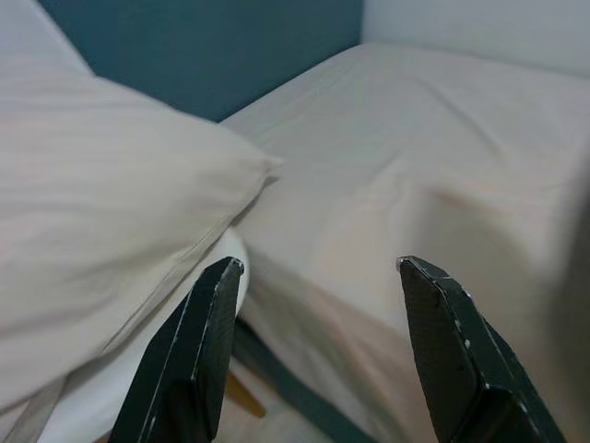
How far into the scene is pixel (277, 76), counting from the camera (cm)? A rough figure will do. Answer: 93
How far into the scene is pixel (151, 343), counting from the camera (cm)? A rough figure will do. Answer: 7
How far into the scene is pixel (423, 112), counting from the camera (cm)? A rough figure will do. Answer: 85
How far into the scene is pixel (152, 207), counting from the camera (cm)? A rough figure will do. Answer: 41
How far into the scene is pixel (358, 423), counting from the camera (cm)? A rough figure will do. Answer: 52
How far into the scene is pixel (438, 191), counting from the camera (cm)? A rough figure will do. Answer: 59
